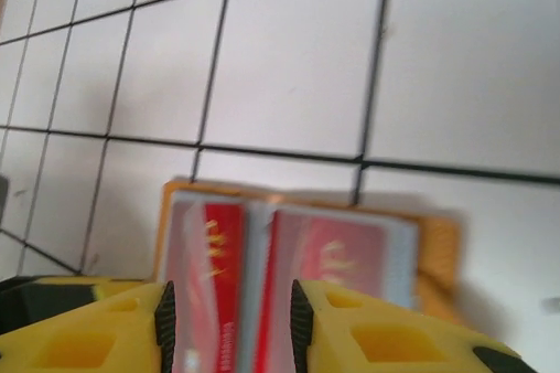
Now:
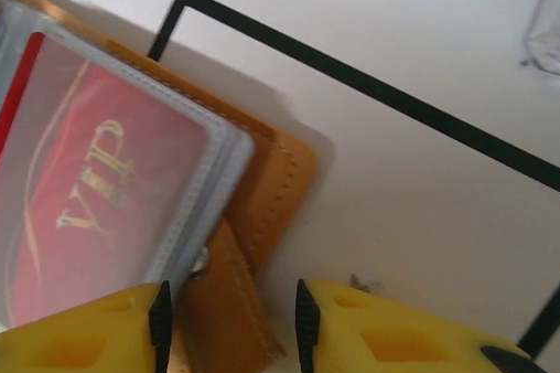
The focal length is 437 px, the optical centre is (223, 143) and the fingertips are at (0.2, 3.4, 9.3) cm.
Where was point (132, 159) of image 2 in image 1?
[351, 259]
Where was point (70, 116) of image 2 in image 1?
[308, 248]
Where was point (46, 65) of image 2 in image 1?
[284, 227]
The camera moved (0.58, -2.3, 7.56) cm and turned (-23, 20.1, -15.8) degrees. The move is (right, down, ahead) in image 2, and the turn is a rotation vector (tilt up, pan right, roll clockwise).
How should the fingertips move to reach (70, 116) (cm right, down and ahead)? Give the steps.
Same point in image 1: (308, 248)
Lens distortion: small
Without the rotation = (308, 248) rotated by (23, -20.1, 15.8) degrees = (146, 68)
Shift in x = 146 - 70 = 76 px
Pixels from centre = 146 - 223 = -77 px
Depth = (focal length * move right - pixels from centre * move ahead) / shift = (437 * 0.58 - (-77) * 7.56) / 76 = (253.46 - (-582.12)) / 76 = 835.58 / 76 = 11.0 cm
Right of the camera = (x - centre x) * depth / focal length = (70 - 223) * 11.0 / 437 = -3.9 cm
Down from the camera = (y - centre y) * depth / focal length = (116 - 143) * 11.0 / 437 = -0.7 cm
From the fingertips = (right, down, depth) - fingertips = (-3.9, -0.7, 11.0) - (0.2, 3.4, 9.3) = (-4.1, -4.1, 1.7) cm
If I closed now, would that point be between the fingertips? no
